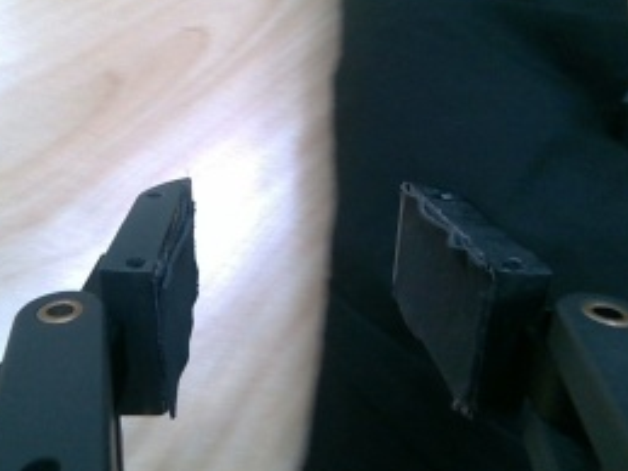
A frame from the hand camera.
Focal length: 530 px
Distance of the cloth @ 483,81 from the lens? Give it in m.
0.195 meters
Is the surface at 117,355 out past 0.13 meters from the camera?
No
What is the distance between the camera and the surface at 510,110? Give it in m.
0.191 meters
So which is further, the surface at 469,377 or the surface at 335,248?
The surface at 335,248
